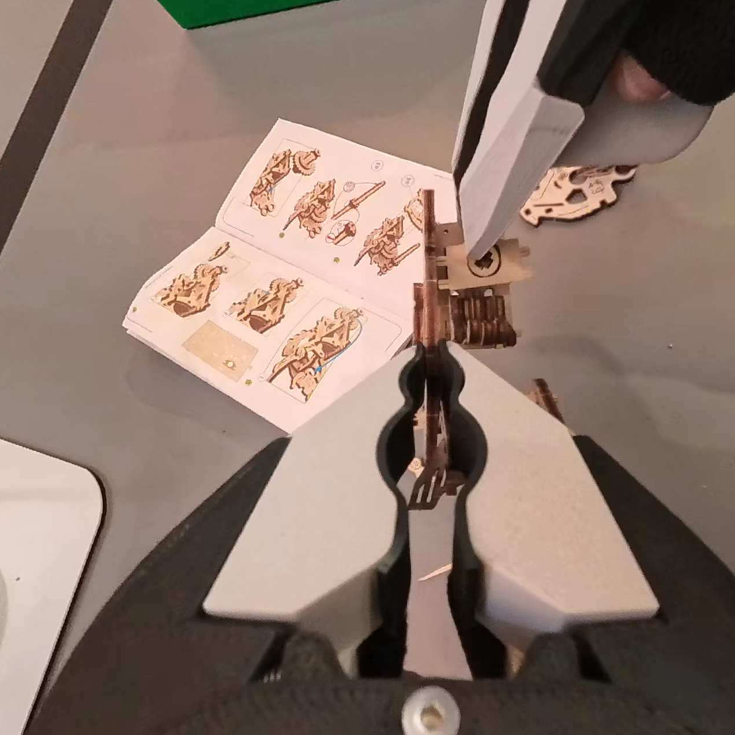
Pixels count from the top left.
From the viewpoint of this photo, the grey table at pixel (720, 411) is 7.5 in away.
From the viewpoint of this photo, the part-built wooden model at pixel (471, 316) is 6.2 in away.
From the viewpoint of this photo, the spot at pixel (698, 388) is 7.7 in away.
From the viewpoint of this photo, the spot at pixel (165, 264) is 13.6 in away.
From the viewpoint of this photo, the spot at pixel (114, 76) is 16.6 in away.
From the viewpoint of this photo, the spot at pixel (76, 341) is 14.0 in away.
